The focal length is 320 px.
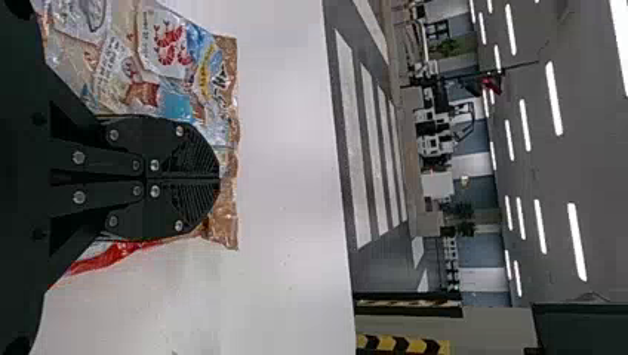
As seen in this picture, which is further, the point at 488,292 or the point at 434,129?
the point at 488,292

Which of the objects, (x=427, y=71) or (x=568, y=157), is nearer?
(x=568, y=157)

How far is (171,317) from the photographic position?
0.219 m

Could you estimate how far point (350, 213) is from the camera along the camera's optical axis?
3.039 metres

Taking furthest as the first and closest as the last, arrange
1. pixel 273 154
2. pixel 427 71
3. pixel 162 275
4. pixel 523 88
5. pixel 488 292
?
pixel 488 292 → pixel 427 71 → pixel 523 88 → pixel 273 154 → pixel 162 275

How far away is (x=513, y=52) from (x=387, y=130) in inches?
189.68

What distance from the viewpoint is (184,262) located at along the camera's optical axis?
23.6 centimetres

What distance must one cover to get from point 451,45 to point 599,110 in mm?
11165

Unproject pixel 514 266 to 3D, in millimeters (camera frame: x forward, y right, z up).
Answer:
(11290, 6915, -3223)

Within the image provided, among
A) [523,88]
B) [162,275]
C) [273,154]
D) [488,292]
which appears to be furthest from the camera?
[488,292]

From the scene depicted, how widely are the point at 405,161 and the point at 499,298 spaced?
999.9 centimetres

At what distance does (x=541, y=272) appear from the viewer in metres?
7.645

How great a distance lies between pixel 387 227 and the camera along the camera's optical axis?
445.7cm

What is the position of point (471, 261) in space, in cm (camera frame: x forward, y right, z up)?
(1389.4, 662.2, -369.8)

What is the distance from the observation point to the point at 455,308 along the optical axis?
1.971 metres

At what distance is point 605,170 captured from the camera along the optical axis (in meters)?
4.006

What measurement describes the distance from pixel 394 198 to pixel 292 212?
504.6 cm

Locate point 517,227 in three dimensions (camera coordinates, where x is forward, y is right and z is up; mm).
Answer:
(10067, 6255, -1610)

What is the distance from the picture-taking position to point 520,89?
301.72 inches

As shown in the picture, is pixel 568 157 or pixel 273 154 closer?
pixel 273 154

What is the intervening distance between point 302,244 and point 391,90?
248.35 inches

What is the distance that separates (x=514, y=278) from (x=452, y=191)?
564.5cm

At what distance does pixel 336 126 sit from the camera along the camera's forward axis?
2964mm
